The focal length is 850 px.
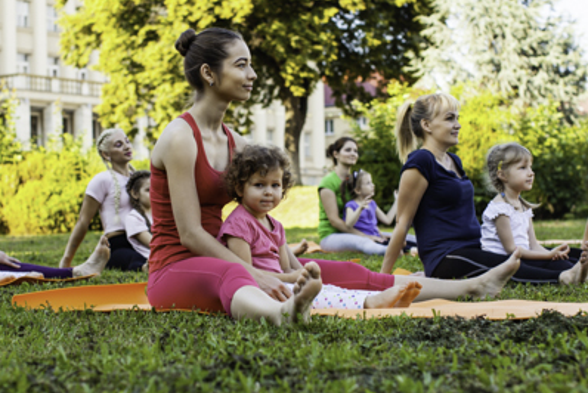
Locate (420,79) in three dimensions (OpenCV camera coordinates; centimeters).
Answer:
(485, -452, 3282)

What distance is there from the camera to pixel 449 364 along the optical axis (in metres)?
3.22

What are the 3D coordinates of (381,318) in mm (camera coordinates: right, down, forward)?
(466, 648, 4555)

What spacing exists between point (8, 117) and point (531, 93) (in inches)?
788

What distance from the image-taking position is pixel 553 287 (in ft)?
19.9

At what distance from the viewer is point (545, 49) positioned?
33942 mm

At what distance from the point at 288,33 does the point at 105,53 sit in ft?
21.9

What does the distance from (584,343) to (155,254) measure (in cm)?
248

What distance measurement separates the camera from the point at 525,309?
15.2 ft

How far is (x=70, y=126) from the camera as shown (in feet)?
173

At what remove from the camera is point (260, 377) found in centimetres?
305

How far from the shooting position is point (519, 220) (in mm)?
6930

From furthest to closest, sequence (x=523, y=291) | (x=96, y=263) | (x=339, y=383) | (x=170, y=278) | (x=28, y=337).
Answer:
(x=96, y=263)
(x=523, y=291)
(x=170, y=278)
(x=28, y=337)
(x=339, y=383)

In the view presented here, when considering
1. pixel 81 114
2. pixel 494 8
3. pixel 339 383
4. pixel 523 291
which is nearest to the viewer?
pixel 339 383

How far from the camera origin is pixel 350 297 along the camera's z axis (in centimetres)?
508

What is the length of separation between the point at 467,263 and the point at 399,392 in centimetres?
337

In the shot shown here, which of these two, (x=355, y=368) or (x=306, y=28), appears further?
(x=306, y=28)

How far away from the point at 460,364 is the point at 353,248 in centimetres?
797

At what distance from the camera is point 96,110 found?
29.1 metres

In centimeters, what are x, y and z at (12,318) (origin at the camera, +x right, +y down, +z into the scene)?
(-160, 69, 477)

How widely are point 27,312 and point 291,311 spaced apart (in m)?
1.89

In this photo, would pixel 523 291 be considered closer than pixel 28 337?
No

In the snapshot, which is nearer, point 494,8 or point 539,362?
point 539,362
